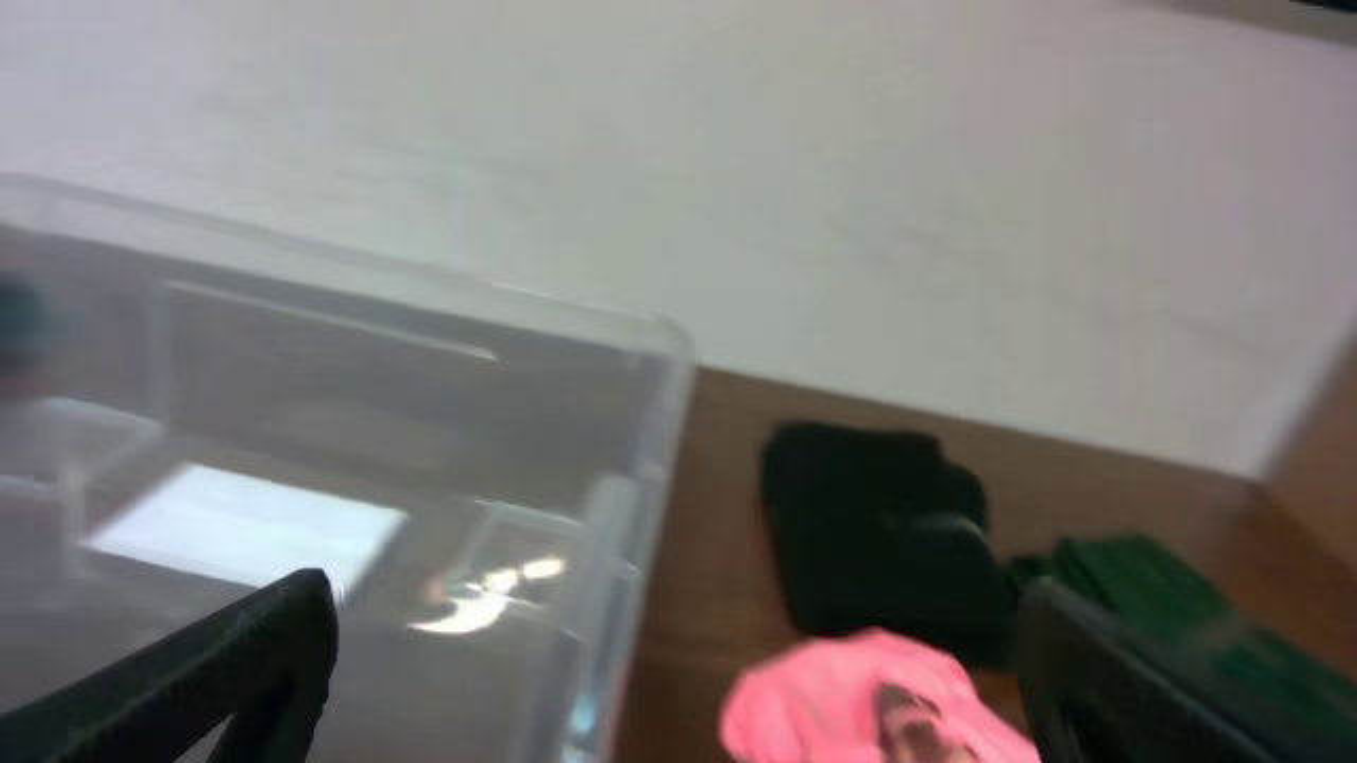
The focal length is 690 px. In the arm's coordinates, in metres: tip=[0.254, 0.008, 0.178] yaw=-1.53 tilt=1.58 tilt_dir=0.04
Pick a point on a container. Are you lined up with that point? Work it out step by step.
Container: pixel (340, 467)
Where the gripper would land if lowered straight down: below the picture
Error right in the picture ≈ -0.172 m
Error up in the picture ≈ 0.267 m
Picture right, in the arm's axes = (cos(yaw), sin(yaw)) = (cos(-1.53), sin(-1.53)) = (0.041, -0.999)
Picture up, in the arm's axes = (-sin(yaw), cos(yaw)) = (0.999, 0.041)
Move = error right × picture right + error up × picture up = -0.172 × (0.041, -0.999) + 0.267 × (0.999, 0.041) = (0.260, 0.183) m
Goal = tip + move = (0.254, 0.008) + (0.260, 0.183) = (0.514, 0.191) m
Length of the move = √(0.260² + 0.183²) = 0.318 m
Lined up (within 0.02 m)? 0.318 ≥ 0.02, so no
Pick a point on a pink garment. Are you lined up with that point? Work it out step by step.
Pink garment: pixel (861, 711)
Where the gripper would land if lowered straight down: below the picture
Error right in the picture ≈ 0.094 m
Error up in the picture ≈ 0.116 m
Picture right, in the arm's axes = (cos(yaw), sin(yaw)) = (cos(-1.53), sin(-1.53)) = (0.041, -0.999)
Picture up, in the arm's axes = (-sin(yaw), cos(yaw)) = (0.999, 0.041)
Move = error right × picture right + error up × picture up = 0.094 × (0.041, -0.999) + 0.116 × (0.999, 0.041) = (0.120, -0.089) m
Goal = tip + move = (0.254, 0.008) + (0.120, -0.089) = (0.374, -0.081) m
Length of the move = √(0.120² + (-0.089)²) = 0.149 m
Lined up (within 0.02 m)? 0.149 ≥ 0.02, so no
